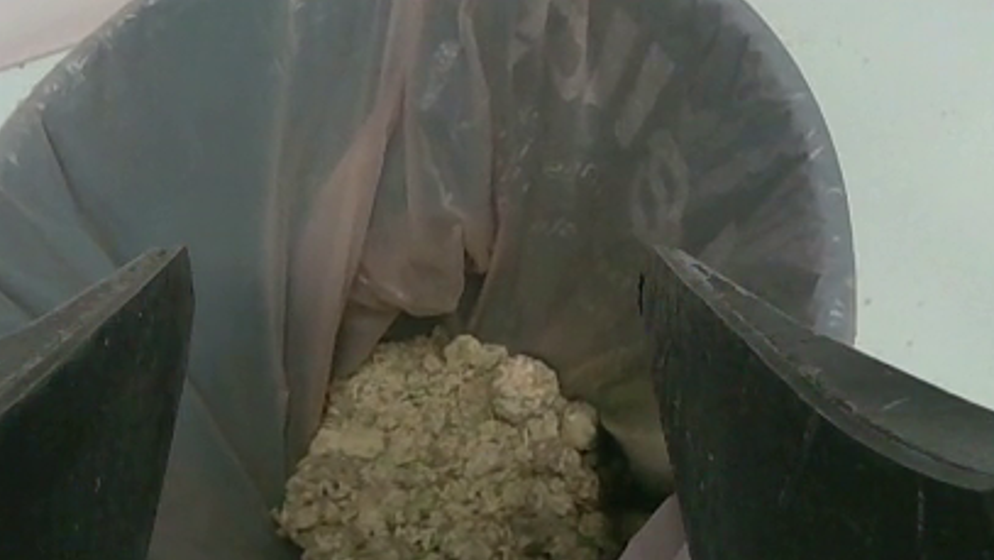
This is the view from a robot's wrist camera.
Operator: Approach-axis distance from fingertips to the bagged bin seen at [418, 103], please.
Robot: Approx. 13.1 cm.
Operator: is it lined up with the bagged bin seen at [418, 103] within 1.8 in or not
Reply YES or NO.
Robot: NO.
